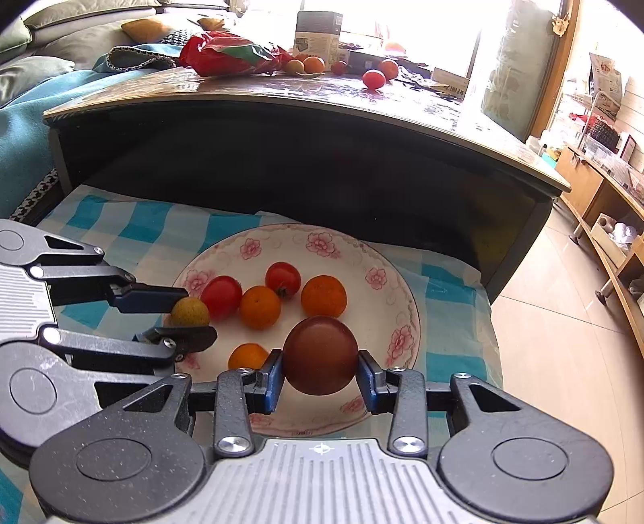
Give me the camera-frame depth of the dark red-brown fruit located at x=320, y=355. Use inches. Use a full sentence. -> The dark red-brown fruit located at x=320, y=355 lies at roughly 4.9 inches from the camera.
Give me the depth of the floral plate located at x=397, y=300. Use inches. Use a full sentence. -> The floral plate located at x=397, y=300 lies at roughly 8.5 inches from the camera.
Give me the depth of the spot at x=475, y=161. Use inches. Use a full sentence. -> The spot at x=475, y=161 lies at roughly 8.0 inches from the camera.
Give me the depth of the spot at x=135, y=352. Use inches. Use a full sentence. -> The spot at x=135, y=352 lies at roughly 4.1 inches from the camera.
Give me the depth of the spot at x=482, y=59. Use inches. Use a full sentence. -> The spot at x=482, y=59 lies at roughly 63.2 inches from the camera.
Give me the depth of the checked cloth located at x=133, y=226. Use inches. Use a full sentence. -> The checked cloth located at x=133, y=226 lies at roughly 11.0 inches from the camera.
